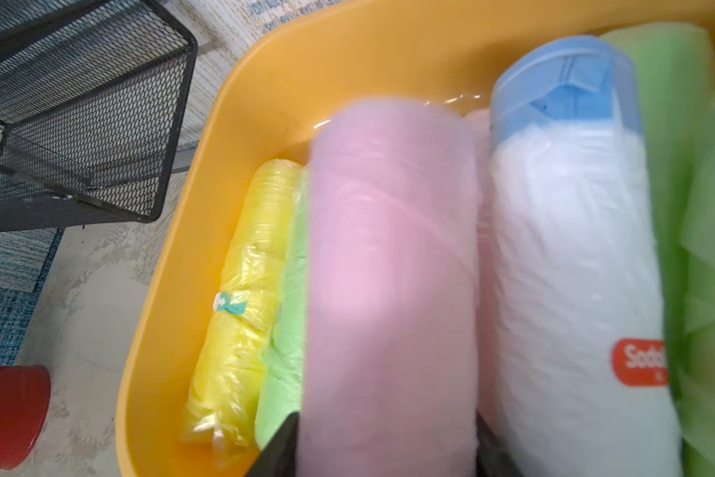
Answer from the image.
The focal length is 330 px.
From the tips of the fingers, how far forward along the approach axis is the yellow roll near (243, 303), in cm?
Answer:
Approximately 8.8 centimetres
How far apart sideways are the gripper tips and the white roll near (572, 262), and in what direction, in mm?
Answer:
48 millimetres to the right
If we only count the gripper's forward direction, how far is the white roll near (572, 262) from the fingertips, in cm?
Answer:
Approximately 1.1 centimetres
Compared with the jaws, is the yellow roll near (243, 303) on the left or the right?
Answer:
Left
